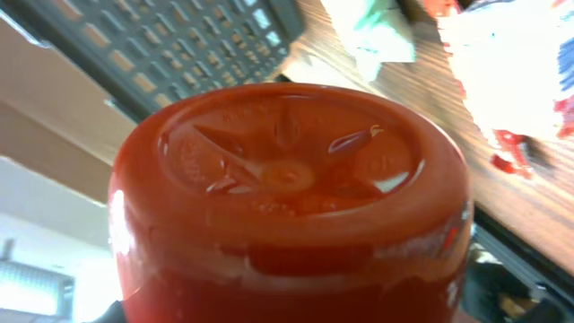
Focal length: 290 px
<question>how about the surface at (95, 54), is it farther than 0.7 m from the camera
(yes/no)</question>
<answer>No.</answer>
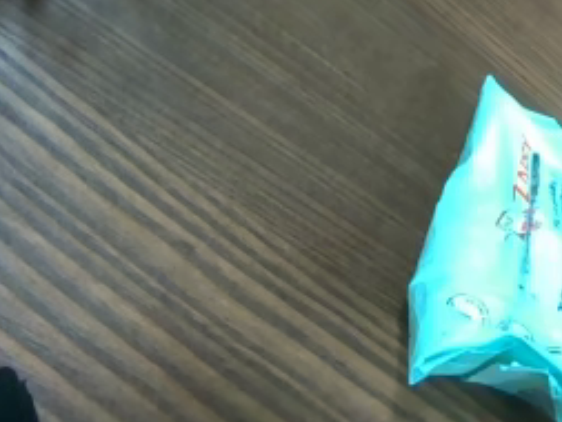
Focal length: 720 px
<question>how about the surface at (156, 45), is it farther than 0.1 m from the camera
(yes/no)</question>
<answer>Yes.</answer>
